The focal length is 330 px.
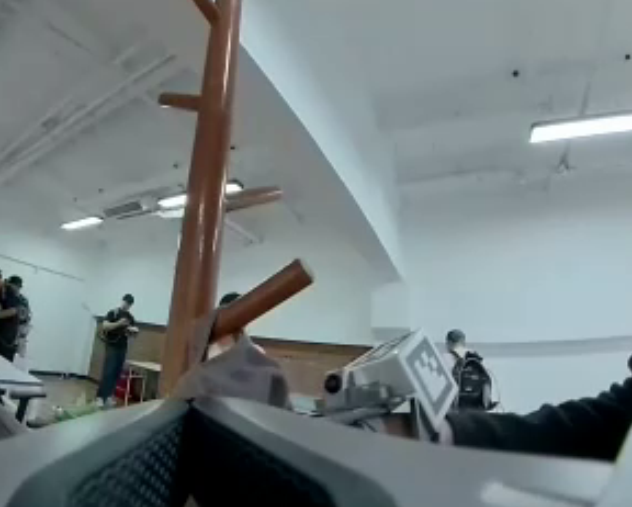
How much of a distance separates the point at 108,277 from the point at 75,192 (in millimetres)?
1883

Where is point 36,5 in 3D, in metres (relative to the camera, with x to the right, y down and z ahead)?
(-1.949, -1.977, 1.499)

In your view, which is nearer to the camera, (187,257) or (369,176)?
(187,257)

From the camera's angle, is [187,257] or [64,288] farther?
[64,288]

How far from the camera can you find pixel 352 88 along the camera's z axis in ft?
7.994

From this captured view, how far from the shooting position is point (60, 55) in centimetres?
204.0

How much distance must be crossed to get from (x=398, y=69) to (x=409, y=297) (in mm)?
2284

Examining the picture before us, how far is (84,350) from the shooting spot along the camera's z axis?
17.568 feet

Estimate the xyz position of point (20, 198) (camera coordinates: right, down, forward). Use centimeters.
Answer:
(-513.9, -95.4, 423.2)

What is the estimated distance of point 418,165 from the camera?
387.8cm

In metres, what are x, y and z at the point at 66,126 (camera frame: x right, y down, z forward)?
(-2.551, -1.396, 2.666)

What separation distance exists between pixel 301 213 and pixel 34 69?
3603 mm

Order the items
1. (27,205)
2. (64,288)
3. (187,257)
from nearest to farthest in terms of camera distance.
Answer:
1. (187,257)
2. (27,205)
3. (64,288)

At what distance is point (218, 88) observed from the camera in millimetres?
274

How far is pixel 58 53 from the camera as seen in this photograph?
201.3 cm

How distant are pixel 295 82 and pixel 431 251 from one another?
122.24 inches

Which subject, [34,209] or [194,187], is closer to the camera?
[194,187]

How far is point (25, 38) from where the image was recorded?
1747mm

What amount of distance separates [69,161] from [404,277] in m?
4.533

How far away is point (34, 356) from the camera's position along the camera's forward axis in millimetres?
4482

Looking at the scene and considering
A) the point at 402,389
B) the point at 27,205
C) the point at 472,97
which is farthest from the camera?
the point at 27,205

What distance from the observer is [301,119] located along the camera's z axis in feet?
4.198

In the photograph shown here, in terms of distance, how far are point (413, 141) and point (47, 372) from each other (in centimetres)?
695.1
